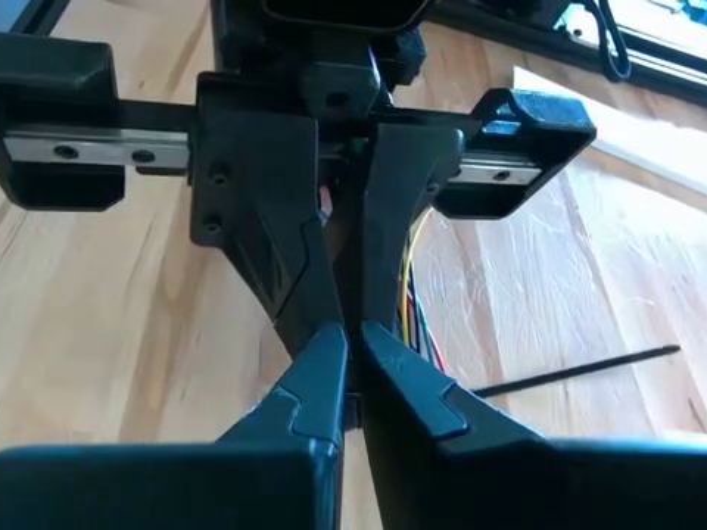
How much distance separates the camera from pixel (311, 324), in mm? Estimated at 117 mm.
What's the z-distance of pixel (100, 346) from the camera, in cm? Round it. The depth is 19 cm.
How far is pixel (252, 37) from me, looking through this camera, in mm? Looks like 127 mm.
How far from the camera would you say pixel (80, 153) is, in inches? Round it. It's about 5 in away.
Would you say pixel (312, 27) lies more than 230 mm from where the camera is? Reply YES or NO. NO
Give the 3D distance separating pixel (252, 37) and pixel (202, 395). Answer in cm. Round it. Best guess: 14 cm.
